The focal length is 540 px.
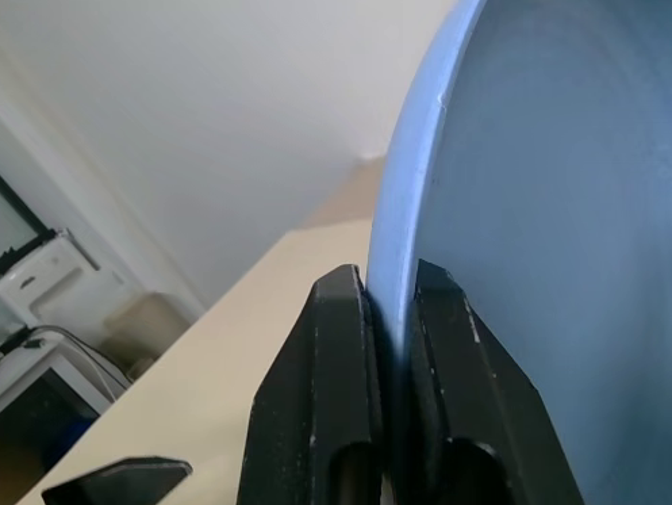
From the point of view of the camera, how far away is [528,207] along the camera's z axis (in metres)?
0.139

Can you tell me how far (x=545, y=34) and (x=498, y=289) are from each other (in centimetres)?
6.5

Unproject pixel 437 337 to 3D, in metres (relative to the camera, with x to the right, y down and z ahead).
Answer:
(0.013, 0.011, 0.069)

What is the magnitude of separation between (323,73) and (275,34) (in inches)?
3.89

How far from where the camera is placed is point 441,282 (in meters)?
0.080

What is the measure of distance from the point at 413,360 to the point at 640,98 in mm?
148

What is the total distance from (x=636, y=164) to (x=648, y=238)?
0.027m

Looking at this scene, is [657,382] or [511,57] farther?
[657,382]

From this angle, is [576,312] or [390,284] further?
[576,312]

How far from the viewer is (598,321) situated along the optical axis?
6.66 inches

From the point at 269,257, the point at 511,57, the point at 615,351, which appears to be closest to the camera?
the point at 511,57

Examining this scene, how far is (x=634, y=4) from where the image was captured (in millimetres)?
149

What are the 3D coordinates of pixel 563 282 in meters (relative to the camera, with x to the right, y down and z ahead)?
(0.065, 0.009, 0.155)

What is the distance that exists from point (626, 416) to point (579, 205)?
69 millimetres

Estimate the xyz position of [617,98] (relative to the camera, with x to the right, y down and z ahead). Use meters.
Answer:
(0.087, -0.048, 0.166)

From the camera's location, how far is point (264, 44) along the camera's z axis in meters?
0.845

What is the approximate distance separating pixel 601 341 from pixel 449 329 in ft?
0.396

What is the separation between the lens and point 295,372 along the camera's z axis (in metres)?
0.068

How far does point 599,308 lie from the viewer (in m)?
0.170

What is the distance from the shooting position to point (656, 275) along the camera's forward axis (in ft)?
0.623

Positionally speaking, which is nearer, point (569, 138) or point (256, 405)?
point (256, 405)

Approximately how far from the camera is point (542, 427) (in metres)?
0.064

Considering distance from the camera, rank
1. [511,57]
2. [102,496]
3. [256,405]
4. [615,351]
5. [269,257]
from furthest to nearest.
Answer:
[269,257] → [102,496] → [615,351] → [511,57] → [256,405]
